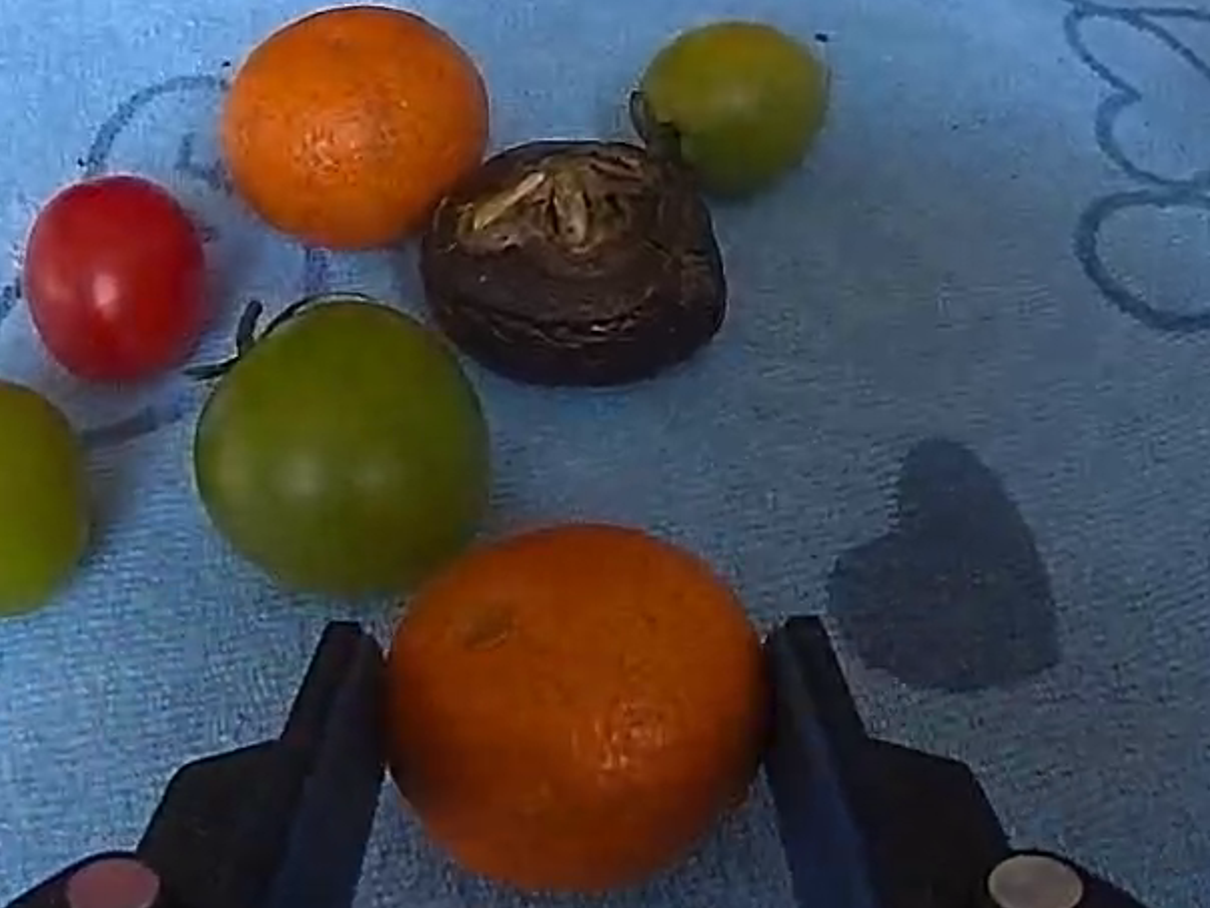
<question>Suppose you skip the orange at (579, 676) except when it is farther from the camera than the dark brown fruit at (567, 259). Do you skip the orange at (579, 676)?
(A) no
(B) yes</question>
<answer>(B) yes</answer>
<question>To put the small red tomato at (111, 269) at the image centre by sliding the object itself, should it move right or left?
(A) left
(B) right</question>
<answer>(B) right</answer>
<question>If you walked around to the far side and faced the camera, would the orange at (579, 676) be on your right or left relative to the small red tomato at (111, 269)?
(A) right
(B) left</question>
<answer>(B) left</answer>
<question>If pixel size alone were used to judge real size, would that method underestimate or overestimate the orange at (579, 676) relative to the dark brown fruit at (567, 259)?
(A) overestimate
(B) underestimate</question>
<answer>(A) overestimate</answer>
